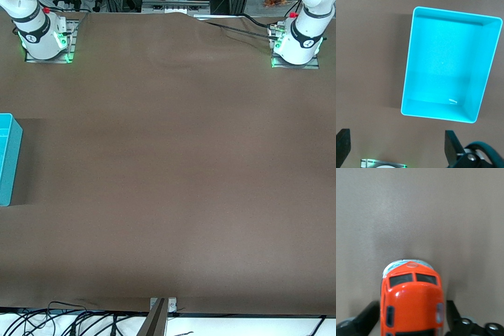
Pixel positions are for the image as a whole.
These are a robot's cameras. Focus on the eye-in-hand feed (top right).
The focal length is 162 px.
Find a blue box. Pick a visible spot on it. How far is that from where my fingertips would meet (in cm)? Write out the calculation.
Where the fingertips would meet: pixel (398, 133), depth ≈ 16.4 cm
Blue box: pixel (452, 63), depth ≈ 56.2 cm
Ahead = object depth - fingertip depth = 56.2 - 16.4 = 39.8 cm
Right of the fingertips ≈ 16.0 cm
Down from the fingertips ≈ -9.9 cm
Straight-line distance = √(ahead² + right² + down²) = √(39.8² + 16.0² + (-9.9)²) = 44.0 cm
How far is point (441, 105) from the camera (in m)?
0.589
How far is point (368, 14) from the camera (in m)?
0.524
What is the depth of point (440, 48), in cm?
54.9
